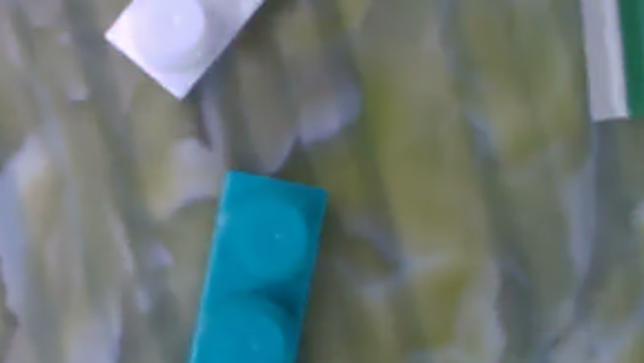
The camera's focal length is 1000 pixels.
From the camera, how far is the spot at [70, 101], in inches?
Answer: 13.0
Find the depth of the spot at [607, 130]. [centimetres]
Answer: 35.6
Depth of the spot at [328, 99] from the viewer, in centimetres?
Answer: 34.3
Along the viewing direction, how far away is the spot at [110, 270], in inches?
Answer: 13.1
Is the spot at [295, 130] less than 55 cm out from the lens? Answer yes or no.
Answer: Yes.
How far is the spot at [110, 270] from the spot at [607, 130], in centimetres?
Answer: 17.6
